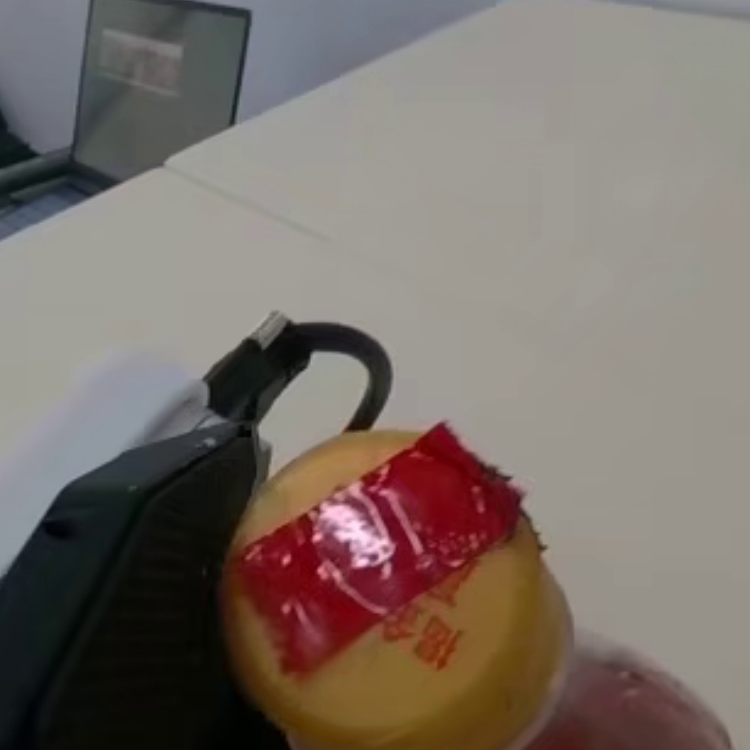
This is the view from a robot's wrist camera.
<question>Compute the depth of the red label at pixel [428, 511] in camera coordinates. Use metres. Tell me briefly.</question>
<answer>Somewhere near 0.084 meters.</answer>
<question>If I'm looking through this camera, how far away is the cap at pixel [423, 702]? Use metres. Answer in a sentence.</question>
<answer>I'd estimate 0.080 meters.</answer>
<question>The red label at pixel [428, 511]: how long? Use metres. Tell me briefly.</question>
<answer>Estimated 0.024 meters.</answer>
